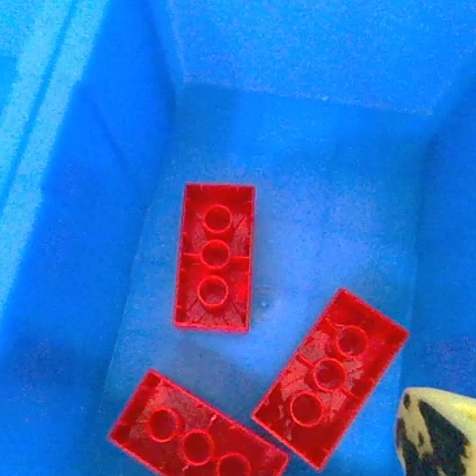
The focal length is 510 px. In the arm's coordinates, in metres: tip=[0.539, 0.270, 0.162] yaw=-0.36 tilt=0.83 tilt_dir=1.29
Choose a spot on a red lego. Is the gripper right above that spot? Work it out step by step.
Red lego: pixel (193, 446)
Where the gripper would land: (213, 420)
Gap right in the image ~ -0.008 m
Gap up in the image ~ -0.009 m
Image right, in the arm's axes = (cos(yaw), sin(yaw)) = (cos(-0.36), sin(-0.36)) = (0.936, -0.352)
Image up, in the arm's axes = (-sin(yaw), cos(yaw)) = (0.352, 0.936)
Move = gap right * image right + gap up * image up = -0.008 * (0.936, -0.352) + (-0.009) * (0.352, 0.936) = (-0.011, -0.006) m
Goal = tip + move = (0.539, 0.270) + (-0.011, -0.006) = (0.528, 0.264) m
Length of the move = sqrt((-0.011)**2 + (-0.006)**2) = 0.013 m
Lined up (within 0.02 m)? 0.013 < 0.02, so yes
